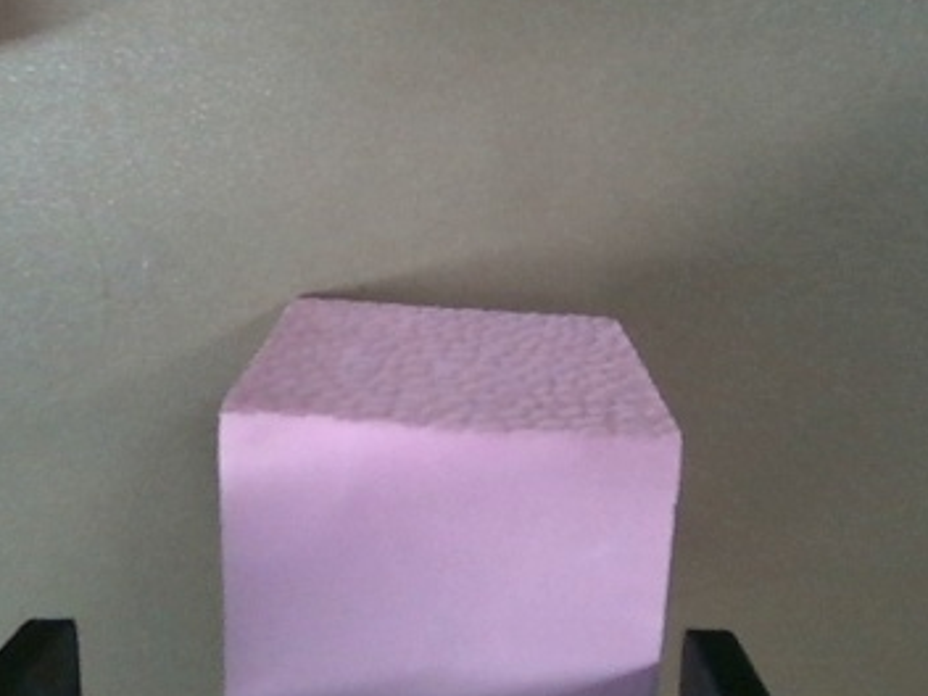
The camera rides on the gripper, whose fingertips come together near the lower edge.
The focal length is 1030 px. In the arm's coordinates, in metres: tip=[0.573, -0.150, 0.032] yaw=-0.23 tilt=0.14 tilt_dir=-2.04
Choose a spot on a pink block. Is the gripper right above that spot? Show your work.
Pink block: at (452, 576)
Spot straight below the gripper: (381, 680)
Error right in the picture ≈ 0.012 m
Error up in the picture ≈ 0.031 m
Picture right, in the arm's axes = (cos(yaw), sin(yaw)) = (cos(-0.23), sin(-0.23)) = (0.974, -0.228)
Picture up, in the arm's axes = (-sin(yaw), cos(yaw)) = (0.228, 0.974)
Move = error right × picture right + error up × picture up = 0.012 × (0.974, -0.228) + 0.031 × (0.228, 0.974) = (0.019, 0.027) m
New position = tip + move = (0.573, -0.150) + (0.019, 0.027) = (0.592, -0.123) m
Length of the move = √(0.019² + 0.027²) = 0.033 m
Lined up (within 0.02 m)? 0.033 ≥ 0.02, so no
